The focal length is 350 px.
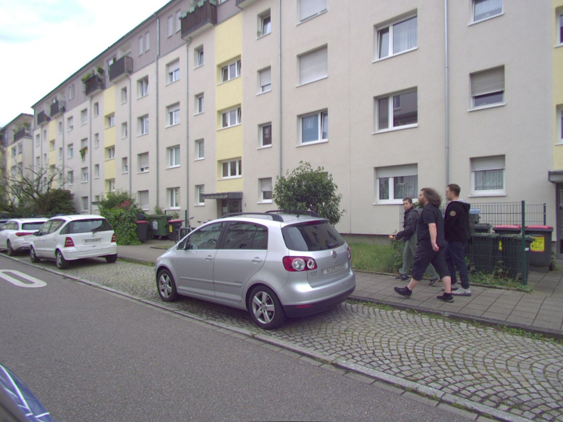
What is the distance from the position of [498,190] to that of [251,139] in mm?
11641

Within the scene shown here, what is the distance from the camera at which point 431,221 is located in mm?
5519

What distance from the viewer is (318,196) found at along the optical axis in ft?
39.2

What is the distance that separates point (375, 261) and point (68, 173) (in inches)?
1505

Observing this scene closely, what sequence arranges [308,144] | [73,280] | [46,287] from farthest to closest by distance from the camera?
1. [308,144]
2. [73,280]
3. [46,287]

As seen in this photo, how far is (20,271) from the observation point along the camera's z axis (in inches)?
418

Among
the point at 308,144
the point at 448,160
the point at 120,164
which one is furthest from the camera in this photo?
the point at 120,164

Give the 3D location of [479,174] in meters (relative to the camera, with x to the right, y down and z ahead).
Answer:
(6.49, -1.16, 11.32)

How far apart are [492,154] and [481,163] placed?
0.46m

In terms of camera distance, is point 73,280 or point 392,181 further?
point 392,181

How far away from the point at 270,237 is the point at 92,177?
3296 centimetres

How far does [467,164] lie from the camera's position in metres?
11.3

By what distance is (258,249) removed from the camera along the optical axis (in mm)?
4972

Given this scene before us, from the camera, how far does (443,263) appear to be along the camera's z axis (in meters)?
5.54

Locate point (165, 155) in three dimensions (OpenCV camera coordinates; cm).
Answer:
(-788, -370, 2420)

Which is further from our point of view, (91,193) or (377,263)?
(91,193)

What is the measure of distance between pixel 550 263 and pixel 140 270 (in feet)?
34.2

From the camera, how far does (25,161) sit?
5018 centimetres

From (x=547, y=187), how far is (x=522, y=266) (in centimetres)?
503

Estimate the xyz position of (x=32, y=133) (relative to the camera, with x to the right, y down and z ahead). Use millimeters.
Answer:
(-35777, -10801, 51637)

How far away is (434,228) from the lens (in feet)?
18.0

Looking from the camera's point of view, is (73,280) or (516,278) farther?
(73,280)

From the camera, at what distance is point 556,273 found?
766 cm
